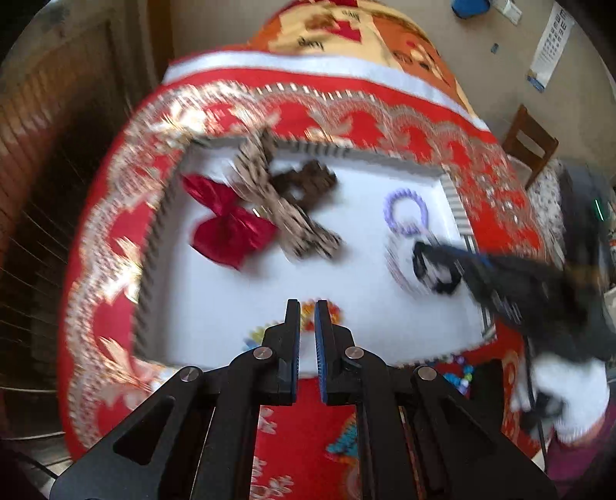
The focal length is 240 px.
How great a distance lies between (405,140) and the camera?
33.5 cm

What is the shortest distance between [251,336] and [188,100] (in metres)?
0.335

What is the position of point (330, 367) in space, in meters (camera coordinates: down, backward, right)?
(0.040, -0.075, 0.009)

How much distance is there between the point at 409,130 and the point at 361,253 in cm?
26.4

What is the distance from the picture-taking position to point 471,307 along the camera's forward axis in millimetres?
219

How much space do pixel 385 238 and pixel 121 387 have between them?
30.5cm

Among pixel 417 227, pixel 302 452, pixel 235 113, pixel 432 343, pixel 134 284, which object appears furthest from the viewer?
pixel 235 113

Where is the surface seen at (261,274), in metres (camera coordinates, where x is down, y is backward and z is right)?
(0.020, -0.206, -0.038)

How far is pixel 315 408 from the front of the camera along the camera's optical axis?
165 millimetres

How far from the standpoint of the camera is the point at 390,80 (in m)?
0.327

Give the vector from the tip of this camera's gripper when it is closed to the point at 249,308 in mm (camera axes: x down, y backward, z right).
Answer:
(13, -61, -46)

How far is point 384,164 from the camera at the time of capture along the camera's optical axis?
0.880 ft

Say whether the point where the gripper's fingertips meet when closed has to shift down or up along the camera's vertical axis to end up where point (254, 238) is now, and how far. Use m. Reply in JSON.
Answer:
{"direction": "up", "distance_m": 0.047}

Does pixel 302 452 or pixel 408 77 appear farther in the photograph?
pixel 408 77

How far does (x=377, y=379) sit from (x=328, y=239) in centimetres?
15.4

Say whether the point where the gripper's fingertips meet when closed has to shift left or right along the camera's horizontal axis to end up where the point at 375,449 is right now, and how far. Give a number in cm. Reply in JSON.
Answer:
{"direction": "right", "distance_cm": 1.7}

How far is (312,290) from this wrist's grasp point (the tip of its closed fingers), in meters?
0.078

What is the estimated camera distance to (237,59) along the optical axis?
283mm

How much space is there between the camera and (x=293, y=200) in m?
0.224

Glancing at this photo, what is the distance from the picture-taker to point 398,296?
21.8 cm

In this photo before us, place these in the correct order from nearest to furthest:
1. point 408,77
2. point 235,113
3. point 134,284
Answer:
point 134,284 < point 235,113 < point 408,77

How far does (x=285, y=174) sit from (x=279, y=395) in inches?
8.38

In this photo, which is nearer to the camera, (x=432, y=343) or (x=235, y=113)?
(x=432, y=343)

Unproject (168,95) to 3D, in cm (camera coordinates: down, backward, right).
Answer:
(-24.8, -26.9, -21.6)

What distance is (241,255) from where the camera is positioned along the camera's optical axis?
0.186 meters

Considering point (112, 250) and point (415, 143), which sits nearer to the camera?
point (112, 250)

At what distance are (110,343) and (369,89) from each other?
0.487 metres
